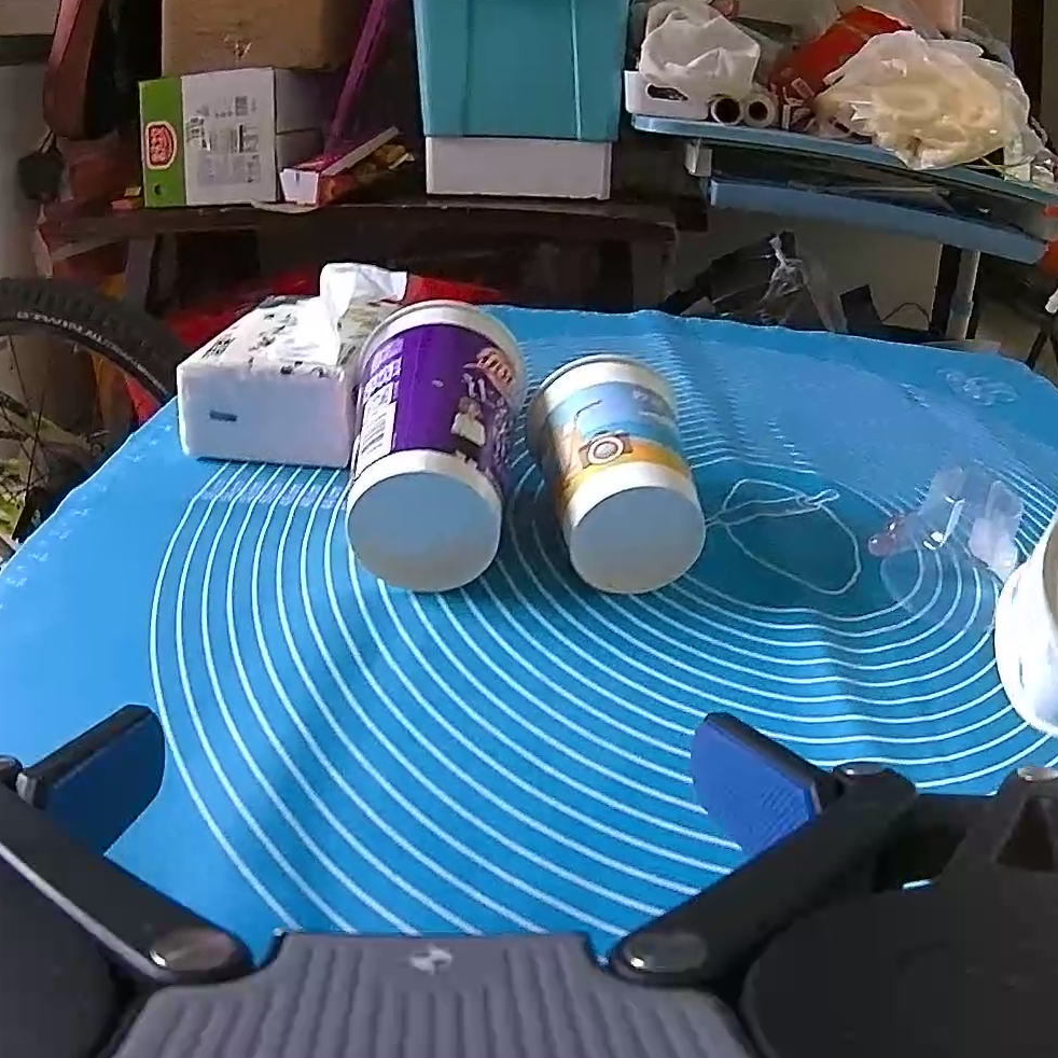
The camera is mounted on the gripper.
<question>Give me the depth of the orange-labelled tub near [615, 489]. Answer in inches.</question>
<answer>About 10.3 in.</answer>
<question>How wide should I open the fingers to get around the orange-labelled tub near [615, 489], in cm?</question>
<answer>About 4.8 cm.</answer>
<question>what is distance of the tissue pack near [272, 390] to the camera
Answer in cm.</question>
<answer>About 35.5 cm.</answer>
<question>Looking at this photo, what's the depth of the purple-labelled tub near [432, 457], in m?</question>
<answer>About 0.265 m.</answer>
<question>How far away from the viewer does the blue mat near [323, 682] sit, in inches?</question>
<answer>About 9.7 in.</answer>
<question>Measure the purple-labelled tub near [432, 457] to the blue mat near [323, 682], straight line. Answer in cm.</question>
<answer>About 8.1 cm.</answer>
